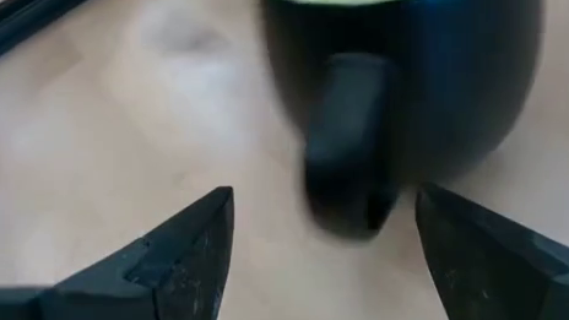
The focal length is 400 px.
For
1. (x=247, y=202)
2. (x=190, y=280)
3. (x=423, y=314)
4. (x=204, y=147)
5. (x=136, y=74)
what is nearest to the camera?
(x=190, y=280)

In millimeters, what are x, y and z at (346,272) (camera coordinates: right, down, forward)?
(27, 49, 176)

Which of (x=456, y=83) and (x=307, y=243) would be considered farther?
(x=307, y=243)

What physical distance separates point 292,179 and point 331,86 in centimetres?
11.1

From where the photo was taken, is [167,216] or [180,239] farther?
[167,216]

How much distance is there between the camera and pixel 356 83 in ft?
0.344

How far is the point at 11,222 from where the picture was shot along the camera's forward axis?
26.1cm

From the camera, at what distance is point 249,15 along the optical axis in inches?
12.52

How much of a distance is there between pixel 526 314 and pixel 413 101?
0.067 m

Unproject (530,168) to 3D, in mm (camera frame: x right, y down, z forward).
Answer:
(111, 4, 177)

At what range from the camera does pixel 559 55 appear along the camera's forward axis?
0.206m

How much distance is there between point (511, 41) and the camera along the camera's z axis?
0.117 m

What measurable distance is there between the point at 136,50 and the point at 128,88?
0.048 m

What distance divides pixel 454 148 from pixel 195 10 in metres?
0.288

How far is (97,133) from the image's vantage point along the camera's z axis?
0.943ft

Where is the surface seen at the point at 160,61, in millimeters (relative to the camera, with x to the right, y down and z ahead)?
(-99, -79, 317)

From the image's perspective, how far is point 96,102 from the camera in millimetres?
311

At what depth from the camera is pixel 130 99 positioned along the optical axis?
0.300 metres

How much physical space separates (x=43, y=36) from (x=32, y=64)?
0.046 m

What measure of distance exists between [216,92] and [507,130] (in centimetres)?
18.7

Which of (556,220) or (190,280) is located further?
(556,220)

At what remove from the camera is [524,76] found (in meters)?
0.132

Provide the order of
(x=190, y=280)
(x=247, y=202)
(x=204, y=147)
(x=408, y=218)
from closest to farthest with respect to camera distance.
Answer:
1. (x=190, y=280)
2. (x=408, y=218)
3. (x=247, y=202)
4. (x=204, y=147)
